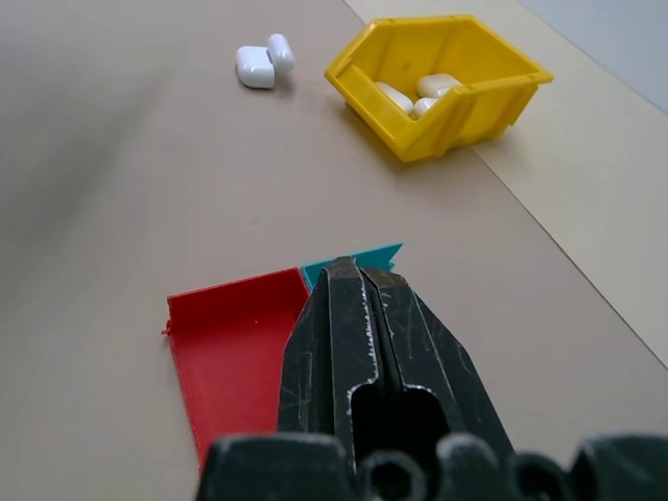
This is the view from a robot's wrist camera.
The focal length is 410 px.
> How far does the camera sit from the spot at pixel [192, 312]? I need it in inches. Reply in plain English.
The distance from the camera to the spot at pixel [192, 312] is 8.1 inches.
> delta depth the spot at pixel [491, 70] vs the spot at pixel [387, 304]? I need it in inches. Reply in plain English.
In this image, the spot at pixel [491, 70] is behind the spot at pixel [387, 304] by roughly 13.0 inches.
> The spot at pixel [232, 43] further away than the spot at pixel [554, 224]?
Yes.
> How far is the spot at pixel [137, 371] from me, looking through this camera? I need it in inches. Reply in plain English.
The spot at pixel [137, 371] appears at a camera distance of 7.7 inches.
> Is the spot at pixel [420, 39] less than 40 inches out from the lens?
Yes.
